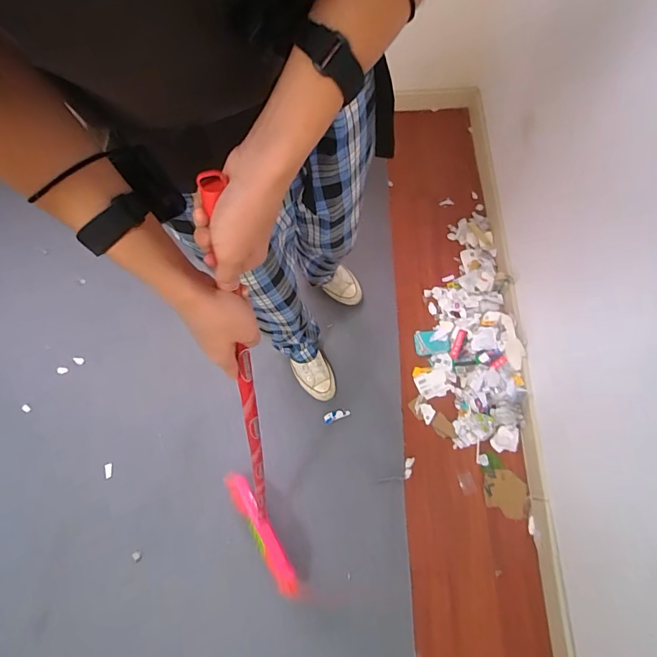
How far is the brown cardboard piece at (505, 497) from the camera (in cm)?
115.2
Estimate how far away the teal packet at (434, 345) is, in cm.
128.7
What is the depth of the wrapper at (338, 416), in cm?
123.7
